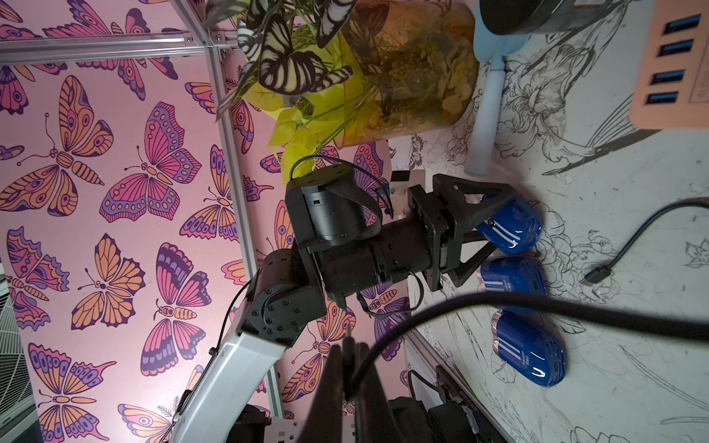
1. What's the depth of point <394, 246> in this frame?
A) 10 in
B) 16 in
A
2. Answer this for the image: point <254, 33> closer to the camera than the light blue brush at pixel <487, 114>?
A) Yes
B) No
A
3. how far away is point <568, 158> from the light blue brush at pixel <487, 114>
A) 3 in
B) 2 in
A
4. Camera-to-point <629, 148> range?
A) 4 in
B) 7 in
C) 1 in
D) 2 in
B
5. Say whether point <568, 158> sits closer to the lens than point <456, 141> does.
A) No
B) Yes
B
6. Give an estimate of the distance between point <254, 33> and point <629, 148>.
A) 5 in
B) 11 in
B
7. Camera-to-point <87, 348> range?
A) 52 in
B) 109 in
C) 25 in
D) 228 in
C
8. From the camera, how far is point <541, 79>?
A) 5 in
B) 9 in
B
